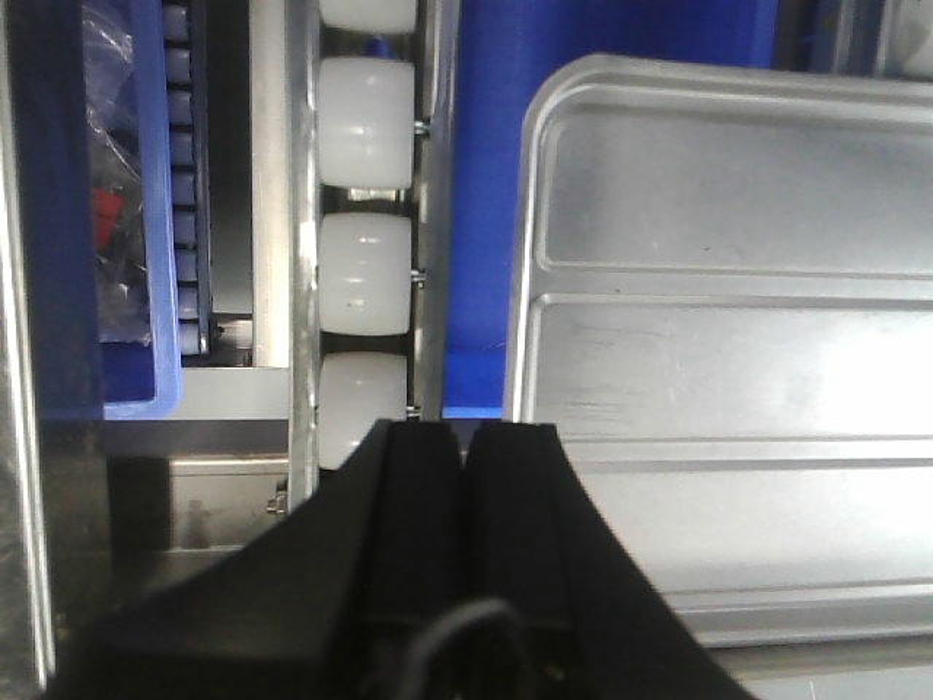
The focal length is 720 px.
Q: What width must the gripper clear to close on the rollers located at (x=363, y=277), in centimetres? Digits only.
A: 2.2
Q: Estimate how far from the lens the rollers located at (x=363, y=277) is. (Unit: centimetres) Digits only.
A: 17.8
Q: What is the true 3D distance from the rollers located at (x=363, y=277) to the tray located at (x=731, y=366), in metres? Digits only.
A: 0.094
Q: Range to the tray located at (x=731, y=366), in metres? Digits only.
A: 0.181
